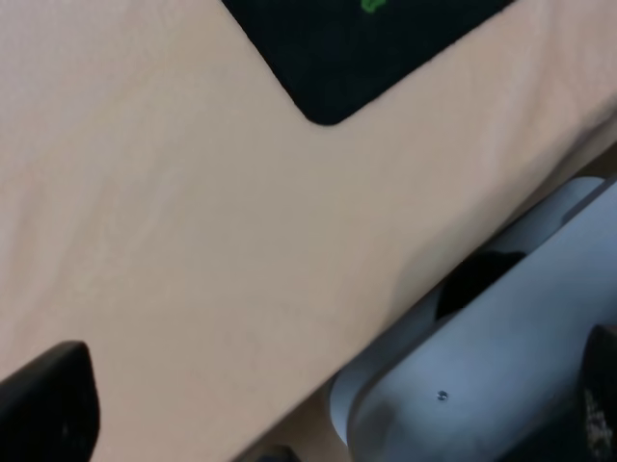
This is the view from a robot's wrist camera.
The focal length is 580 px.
### Report the depth value at point (193,407). Tell me briefly.
Somewhere near 0.341 m.

### What's the range from the camera to point (409,120)? Tell me briefly.
Roughly 0.371 m.

### I'd like to know the distance between point (497,124) and point (515,192). Tell me briefly.
Approximately 0.045 m.

### how far away is point (497,124) from the camera in this shot
Tell me briefly.
I'd estimate 0.377 m.

### What is the depth value of point (311,108)? Tell me briefly.
That's 0.365 m.

### depth of point (78,85)
Tell me briefly.
It's about 0.352 m away.

### What distance is point (477,33) from the camera at? Tell me briefly.
I'd estimate 0.381 m.

